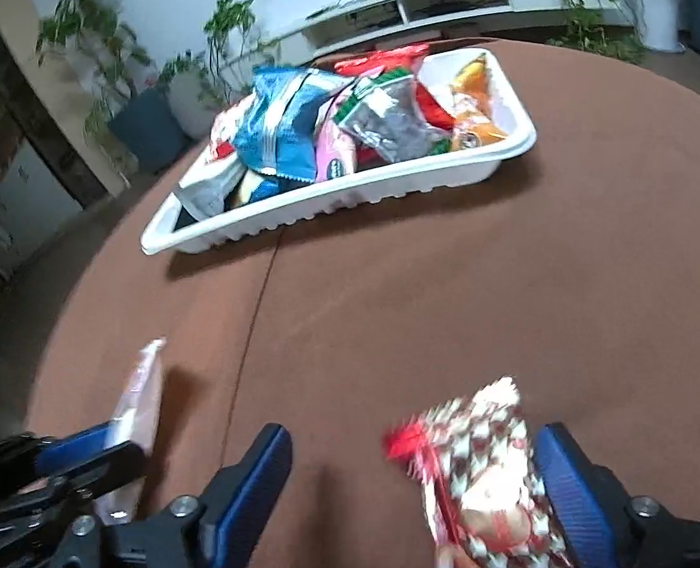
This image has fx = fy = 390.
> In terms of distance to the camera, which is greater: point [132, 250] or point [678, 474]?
Point [132, 250]
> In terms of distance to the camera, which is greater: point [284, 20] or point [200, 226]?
Point [284, 20]
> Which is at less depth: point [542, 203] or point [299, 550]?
Point [299, 550]
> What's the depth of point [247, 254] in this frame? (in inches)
Around 8.7 in
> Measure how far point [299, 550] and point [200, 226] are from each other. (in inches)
Around 7.0 in
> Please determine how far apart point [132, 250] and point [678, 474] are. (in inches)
Around 15.9 in
